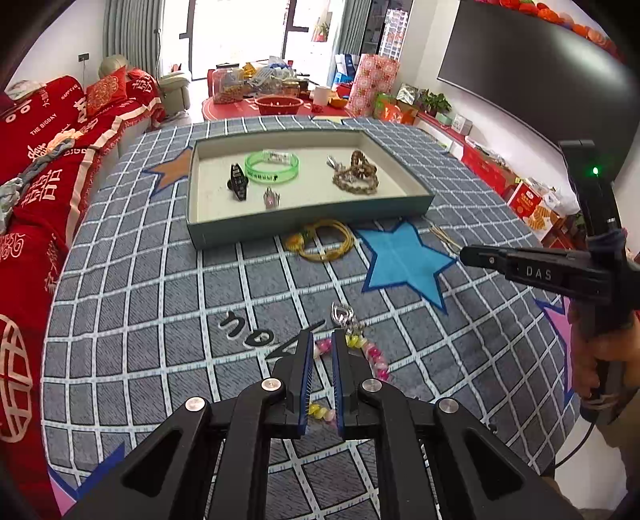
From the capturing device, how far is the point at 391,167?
354mm

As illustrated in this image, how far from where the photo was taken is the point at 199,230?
0.658 feet

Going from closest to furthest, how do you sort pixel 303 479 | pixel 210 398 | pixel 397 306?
pixel 303 479 < pixel 210 398 < pixel 397 306

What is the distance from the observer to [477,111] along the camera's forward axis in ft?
5.100

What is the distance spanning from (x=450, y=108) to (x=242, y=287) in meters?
2.660

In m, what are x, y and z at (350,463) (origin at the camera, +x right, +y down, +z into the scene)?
(0.019, 0.128, 0.130)

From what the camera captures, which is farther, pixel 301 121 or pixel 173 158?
pixel 301 121

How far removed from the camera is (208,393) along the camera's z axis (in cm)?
14.6

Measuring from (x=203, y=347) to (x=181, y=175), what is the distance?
263mm

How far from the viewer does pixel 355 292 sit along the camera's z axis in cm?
21.8

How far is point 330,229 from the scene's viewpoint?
0.264 meters

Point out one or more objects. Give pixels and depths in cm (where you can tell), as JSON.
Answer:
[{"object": "teal tray", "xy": [302, 220], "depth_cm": 24.0}, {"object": "green bangle", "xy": [272, 168]}, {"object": "red-covered sofa", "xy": [53, 143]}, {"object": "silver heart charm", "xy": [346, 316], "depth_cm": 19.8}, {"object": "yellow cord bracelet", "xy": [322, 244]}]

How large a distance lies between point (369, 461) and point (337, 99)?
50.13 inches

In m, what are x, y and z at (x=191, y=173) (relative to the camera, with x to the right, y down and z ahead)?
(-0.159, -0.121, 0.252)

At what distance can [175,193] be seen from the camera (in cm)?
27.2

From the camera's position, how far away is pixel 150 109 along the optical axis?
127.3cm

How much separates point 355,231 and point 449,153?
0.459m

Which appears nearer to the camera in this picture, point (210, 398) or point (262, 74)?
point (210, 398)
